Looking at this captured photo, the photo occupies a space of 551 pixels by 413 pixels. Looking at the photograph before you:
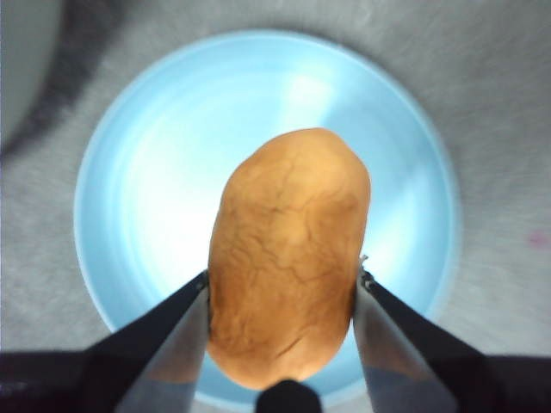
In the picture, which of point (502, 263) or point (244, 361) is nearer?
point (244, 361)

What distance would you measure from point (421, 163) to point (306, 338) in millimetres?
136

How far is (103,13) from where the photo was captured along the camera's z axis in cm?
22.1

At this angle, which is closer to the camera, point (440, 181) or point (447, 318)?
point (440, 181)

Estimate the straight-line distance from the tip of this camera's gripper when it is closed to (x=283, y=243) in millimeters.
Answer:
32

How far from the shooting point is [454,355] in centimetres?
8.0

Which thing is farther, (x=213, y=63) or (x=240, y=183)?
(x=213, y=63)

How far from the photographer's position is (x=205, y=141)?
0.217m

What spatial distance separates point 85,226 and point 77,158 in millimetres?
47

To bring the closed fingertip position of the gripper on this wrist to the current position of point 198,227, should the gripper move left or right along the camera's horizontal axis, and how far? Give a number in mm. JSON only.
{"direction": "left", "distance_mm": 48}

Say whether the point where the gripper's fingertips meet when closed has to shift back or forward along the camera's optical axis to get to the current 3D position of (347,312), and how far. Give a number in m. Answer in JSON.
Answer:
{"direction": "back", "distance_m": 0.018}

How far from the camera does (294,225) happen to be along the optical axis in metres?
0.107

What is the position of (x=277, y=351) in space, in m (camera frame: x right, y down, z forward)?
(-0.001, 0.040, 0.105)

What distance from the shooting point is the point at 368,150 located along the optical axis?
0.214 m

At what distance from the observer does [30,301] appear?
0.780 feet

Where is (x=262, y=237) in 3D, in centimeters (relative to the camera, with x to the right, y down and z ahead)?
(-0.6, 0.9, 10.8)

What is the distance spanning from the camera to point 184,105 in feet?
0.694

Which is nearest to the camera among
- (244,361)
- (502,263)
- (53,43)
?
(244,361)

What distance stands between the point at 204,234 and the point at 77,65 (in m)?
0.121

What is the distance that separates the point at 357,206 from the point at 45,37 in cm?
17.2

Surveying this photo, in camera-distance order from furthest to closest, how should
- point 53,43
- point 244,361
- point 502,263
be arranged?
1. point 502,263
2. point 53,43
3. point 244,361

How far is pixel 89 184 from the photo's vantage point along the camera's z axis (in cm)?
20.5

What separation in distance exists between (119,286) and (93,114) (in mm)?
100

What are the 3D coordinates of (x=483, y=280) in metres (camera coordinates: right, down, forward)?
(0.116, 0.044, 0.225)

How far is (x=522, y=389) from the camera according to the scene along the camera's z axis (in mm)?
54

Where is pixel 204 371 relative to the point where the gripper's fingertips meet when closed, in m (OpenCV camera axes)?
(-0.044, 0.068, 0.087)
